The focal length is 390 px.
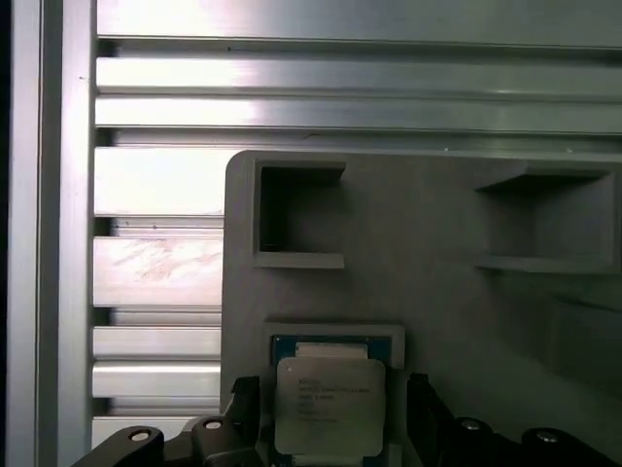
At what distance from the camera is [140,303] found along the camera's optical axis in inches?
6.72

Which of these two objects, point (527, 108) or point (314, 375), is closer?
point (314, 375)

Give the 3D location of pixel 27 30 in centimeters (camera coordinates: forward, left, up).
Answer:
(17.0, 12.5, 9.2)

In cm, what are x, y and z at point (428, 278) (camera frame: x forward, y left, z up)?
(16.7, -5.1, -1.8)

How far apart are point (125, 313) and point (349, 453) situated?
0.112 m

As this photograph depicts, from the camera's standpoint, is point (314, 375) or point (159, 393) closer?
point (314, 375)

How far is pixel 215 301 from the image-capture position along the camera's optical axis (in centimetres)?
17.1

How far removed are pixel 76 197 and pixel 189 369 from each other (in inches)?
3.58

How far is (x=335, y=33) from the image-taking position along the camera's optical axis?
0.567ft

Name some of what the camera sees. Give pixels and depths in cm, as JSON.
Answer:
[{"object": "cpu", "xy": [328, 404], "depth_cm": 14.9}]

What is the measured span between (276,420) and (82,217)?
12.1 centimetres

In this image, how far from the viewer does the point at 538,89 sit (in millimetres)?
176

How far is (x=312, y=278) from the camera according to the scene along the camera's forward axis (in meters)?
0.166

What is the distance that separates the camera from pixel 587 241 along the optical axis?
136mm

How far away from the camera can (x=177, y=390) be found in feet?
0.559

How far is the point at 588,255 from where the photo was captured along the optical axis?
5.35 inches

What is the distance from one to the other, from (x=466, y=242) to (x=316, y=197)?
6.8cm
